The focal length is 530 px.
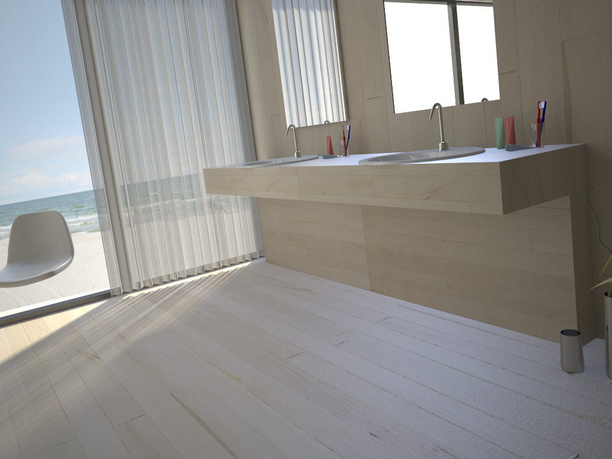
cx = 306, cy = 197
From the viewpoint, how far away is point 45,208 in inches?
494

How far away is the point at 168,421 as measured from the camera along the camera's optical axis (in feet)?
6.10

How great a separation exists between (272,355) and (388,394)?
621 mm

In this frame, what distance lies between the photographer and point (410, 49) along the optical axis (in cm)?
265

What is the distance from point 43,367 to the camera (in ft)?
8.17

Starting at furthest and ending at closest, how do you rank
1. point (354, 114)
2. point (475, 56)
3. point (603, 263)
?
point (354, 114)
point (475, 56)
point (603, 263)

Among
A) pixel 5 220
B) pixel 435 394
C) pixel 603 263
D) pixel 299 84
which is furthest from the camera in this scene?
pixel 5 220

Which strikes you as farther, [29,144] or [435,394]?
[29,144]

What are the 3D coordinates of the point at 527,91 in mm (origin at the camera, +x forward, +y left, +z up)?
(2167, -907, 437)

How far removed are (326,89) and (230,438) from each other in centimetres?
213

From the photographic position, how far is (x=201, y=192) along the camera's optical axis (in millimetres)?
3778

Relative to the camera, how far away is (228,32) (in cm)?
384

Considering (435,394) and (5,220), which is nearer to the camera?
(435,394)

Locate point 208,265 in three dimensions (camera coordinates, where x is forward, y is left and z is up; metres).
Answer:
(3.86, 0.71, -0.50)

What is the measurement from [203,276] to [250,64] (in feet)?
5.27

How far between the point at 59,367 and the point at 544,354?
6.95ft

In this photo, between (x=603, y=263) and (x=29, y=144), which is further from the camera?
(x=29, y=144)

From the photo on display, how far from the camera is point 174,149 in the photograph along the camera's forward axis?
367cm

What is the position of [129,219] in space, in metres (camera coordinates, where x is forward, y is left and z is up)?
(3.51, 1.17, -0.14)

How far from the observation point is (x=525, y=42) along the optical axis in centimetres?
214

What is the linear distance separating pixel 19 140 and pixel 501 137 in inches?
493

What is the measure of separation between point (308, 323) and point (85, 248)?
460 inches

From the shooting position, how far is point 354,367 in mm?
2103
